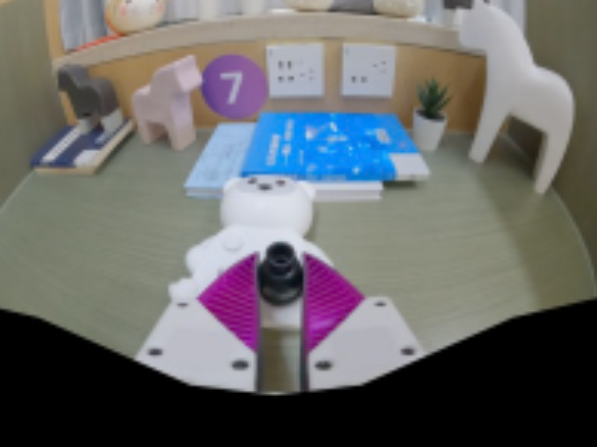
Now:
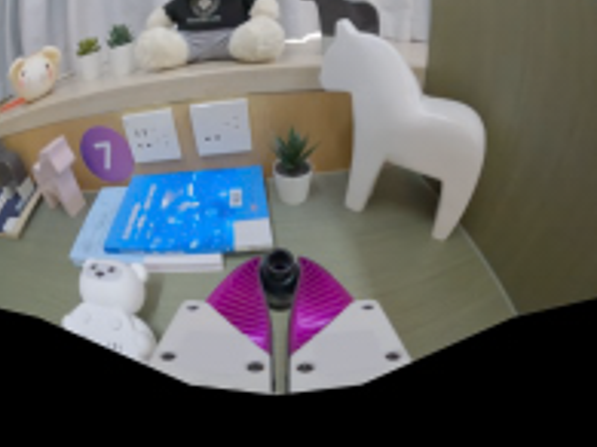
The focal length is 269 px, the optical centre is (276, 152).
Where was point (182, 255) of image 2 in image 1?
[341, 181]
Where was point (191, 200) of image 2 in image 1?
[337, 135]
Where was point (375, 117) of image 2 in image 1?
[504, 74]
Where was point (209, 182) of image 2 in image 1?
[350, 121]
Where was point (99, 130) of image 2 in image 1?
[232, 58]
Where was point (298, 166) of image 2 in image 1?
[434, 115]
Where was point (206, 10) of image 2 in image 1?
out of view
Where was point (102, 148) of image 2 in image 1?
[231, 79]
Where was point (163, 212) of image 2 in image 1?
[311, 143]
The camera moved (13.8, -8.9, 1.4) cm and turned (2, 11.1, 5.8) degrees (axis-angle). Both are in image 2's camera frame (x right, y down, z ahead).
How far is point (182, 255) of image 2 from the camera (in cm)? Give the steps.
Match in image 1: (341, 181)
Lens distortion: too large to triangulate
Estimated depth ~ 30.7 cm
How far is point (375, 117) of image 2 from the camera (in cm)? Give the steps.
Match in image 1: (504, 74)
Lens distortion: too large to triangulate
Estimated depth ~ 31.0 cm
